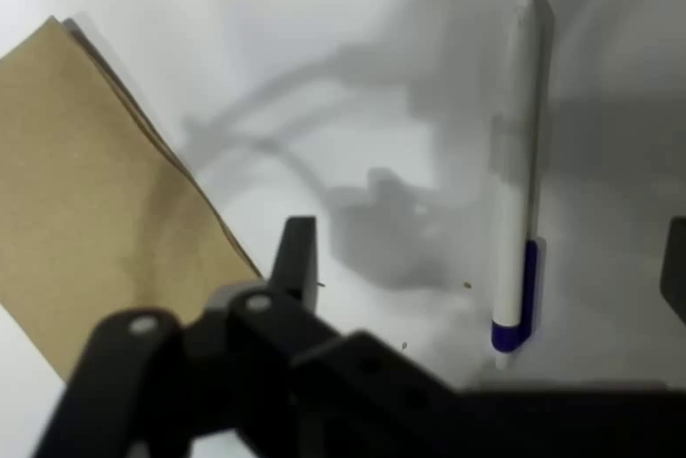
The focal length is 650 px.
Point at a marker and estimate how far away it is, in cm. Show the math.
Pixel: (513, 261)
Edges: (491, 176), (536, 178)
Apparent span = √((536 − 491)² + (178 − 176)²) = 45 px
Real span ≈ 1.7 cm
Depth = focal length × real span / apparent span = 650 × 1.7 / 45 = 24.6 cm
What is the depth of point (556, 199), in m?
0.24
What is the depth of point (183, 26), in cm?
22.8
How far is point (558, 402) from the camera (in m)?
0.09
